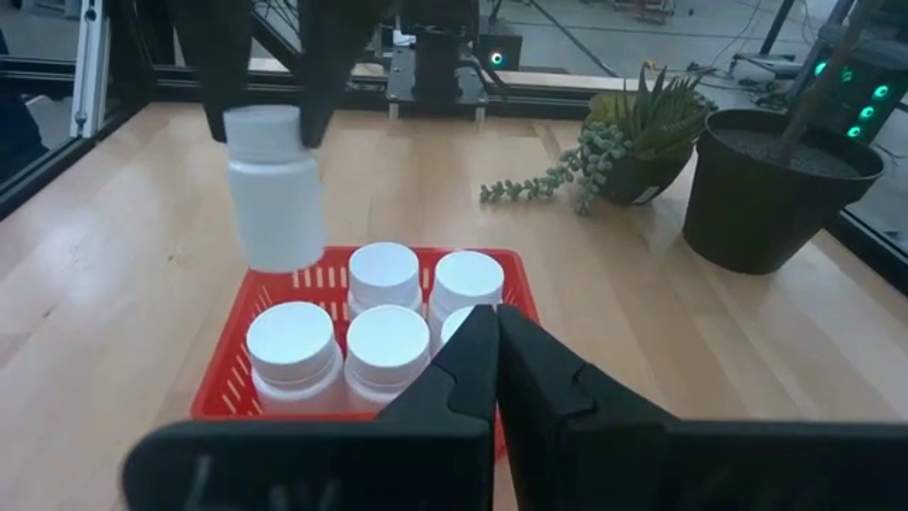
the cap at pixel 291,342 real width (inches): 1.4
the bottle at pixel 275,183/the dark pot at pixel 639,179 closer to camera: bottle
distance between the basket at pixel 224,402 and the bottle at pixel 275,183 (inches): 3.8
